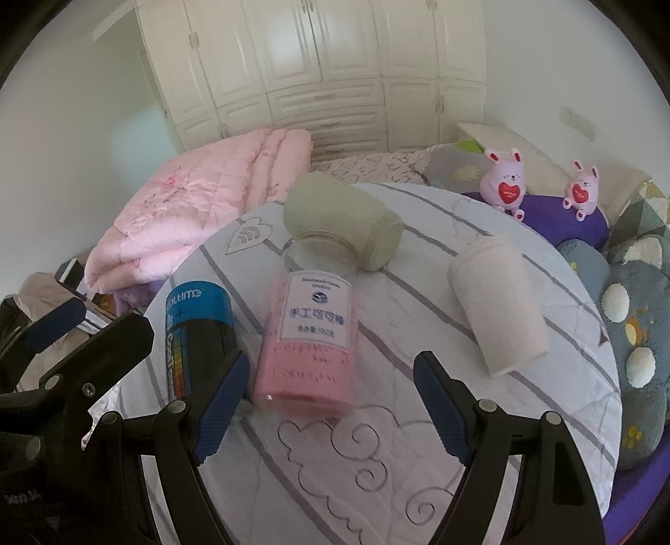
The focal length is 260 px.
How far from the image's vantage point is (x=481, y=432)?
61 mm

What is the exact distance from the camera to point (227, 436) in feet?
0.554

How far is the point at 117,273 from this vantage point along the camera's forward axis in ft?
2.559

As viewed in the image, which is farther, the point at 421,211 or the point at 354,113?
the point at 354,113

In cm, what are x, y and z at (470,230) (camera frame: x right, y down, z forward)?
(16.5, -6.7, 26.6)

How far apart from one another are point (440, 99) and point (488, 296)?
187.3cm

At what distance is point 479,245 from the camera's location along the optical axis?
166 mm

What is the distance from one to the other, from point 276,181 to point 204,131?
1.263m

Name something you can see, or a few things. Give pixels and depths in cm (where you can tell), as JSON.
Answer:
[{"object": "pale green cup", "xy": [344, 220], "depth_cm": 21.5}, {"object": "grey plush cushion", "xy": [637, 327]}, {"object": "striped quilted cover", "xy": [419, 419], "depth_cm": 15.9}, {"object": "pink-filled clear jar", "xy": [310, 336]}, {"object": "white paper cup", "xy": [498, 310], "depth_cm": 14.9}]

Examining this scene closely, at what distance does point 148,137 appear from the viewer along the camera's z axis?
2005 mm

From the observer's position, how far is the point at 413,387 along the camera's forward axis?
0.576 ft

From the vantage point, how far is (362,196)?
0.743ft

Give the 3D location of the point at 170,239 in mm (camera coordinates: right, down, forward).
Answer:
(-513, -157, 711)

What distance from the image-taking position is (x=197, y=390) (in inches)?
3.11

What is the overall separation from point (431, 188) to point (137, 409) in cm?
45.4

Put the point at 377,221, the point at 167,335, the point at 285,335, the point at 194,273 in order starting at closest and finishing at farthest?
the point at 285,335 < the point at 167,335 < the point at 377,221 < the point at 194,273

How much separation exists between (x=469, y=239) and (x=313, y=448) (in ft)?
0.846

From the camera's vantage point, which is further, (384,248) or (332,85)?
(332,85)
